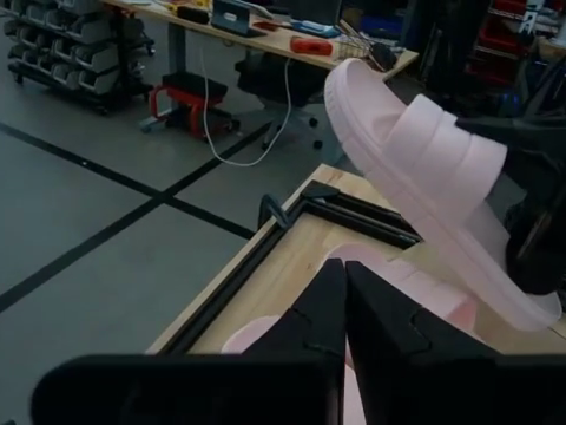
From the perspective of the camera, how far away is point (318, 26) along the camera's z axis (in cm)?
208.4

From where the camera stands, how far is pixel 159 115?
9.018 feet

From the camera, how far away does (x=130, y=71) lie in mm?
2904

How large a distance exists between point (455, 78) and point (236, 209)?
2576 mm

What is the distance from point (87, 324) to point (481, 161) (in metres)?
1.569

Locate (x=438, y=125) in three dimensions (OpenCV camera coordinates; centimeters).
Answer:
(9.9, -5.5, 23.7)

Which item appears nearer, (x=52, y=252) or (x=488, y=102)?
(x=52, y=252)

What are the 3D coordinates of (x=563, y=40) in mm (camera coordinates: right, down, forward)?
(1382, -848, 1780)

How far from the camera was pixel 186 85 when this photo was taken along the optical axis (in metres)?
2.592

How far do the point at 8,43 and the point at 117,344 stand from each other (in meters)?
3.625

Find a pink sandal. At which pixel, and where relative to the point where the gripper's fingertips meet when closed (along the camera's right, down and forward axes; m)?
(430, 165), offset (0.074, -0.049, 0.121)

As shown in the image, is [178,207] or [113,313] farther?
[178,207]

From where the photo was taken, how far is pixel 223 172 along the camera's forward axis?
2.405 meters

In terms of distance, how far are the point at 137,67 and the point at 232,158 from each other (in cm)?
115.9

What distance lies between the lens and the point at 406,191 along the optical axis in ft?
0.786

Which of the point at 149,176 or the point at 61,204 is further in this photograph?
the point at 149,176

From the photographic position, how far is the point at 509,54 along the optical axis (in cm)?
313.7

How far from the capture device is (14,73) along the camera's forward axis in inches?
124.83
